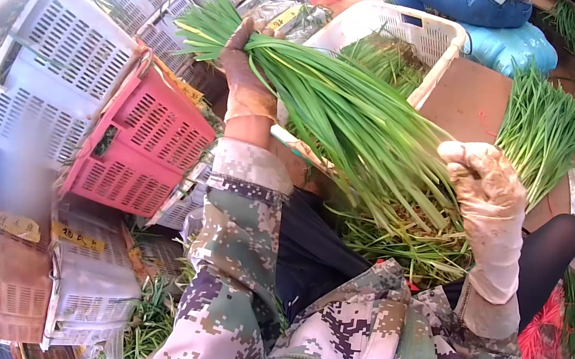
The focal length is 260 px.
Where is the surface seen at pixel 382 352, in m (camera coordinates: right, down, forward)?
(0.102, 0.189, 0.220)

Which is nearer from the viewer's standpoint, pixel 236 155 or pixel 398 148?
pixel 398 148

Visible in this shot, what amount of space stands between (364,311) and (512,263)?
202mm

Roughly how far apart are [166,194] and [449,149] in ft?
2.652

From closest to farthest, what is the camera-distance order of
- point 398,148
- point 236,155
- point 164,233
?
1. point 398,148
2. point 236,155
3. point 164,233

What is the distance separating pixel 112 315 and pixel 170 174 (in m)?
0.529

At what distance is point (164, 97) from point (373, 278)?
0.640 m

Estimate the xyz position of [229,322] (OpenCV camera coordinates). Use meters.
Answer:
(-0.061, 0.144, 0.227)

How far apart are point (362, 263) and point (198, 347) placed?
0.324m

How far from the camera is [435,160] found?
26.5 cm

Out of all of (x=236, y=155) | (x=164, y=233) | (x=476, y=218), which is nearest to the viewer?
(x=476, y=218)

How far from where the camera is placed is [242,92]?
30.8 centimetres

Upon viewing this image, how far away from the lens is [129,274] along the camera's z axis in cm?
65.8

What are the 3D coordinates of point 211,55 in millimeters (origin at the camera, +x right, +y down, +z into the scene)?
(-115, -183, 340)

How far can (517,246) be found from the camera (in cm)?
16.3

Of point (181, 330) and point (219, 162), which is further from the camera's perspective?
point (219, 162)

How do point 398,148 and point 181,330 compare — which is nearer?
point 181,330

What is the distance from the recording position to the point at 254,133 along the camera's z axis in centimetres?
32.0

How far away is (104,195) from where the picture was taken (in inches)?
24.45

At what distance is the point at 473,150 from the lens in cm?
19.7

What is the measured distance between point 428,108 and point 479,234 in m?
0.523

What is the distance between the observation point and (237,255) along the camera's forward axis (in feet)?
0.983

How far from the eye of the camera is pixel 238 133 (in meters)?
0.321
